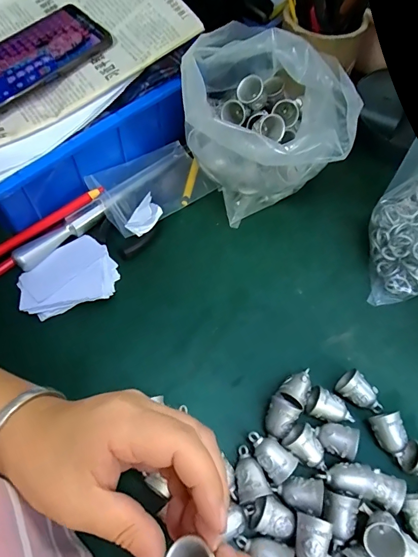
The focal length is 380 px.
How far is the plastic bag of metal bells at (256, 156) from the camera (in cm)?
36.3
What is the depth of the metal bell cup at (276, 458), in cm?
28.5
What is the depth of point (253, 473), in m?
0.268
